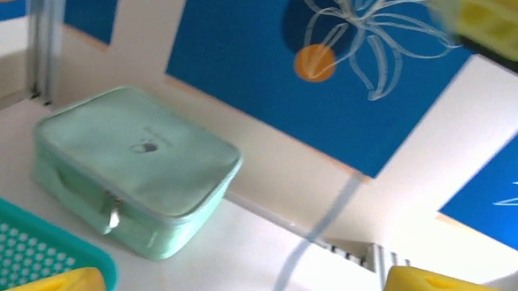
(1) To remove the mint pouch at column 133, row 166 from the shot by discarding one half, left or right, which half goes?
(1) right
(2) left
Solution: 2
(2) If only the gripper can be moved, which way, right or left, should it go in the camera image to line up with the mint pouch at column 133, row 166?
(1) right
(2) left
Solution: 2
